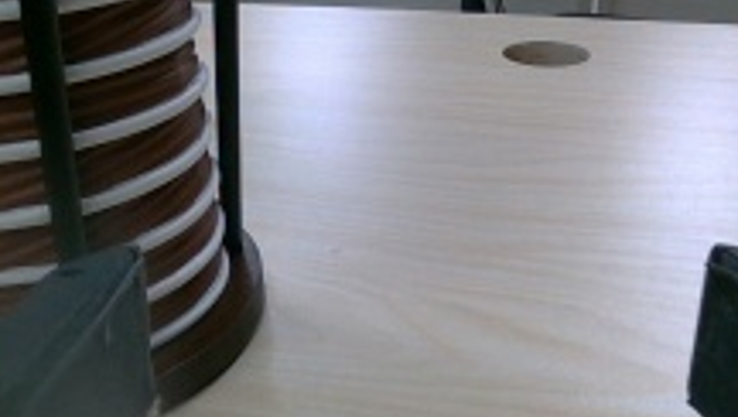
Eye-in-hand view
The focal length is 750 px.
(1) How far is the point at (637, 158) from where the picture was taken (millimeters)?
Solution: 312 millimeters.
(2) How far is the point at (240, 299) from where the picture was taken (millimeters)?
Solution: 211 millimeters.
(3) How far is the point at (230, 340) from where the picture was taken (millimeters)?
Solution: 201 millimeters.
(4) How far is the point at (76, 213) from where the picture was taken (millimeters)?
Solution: 157 millimeters.
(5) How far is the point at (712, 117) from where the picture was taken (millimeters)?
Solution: 349 millimeters.
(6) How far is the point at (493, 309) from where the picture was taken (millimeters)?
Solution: 223 millimeters.
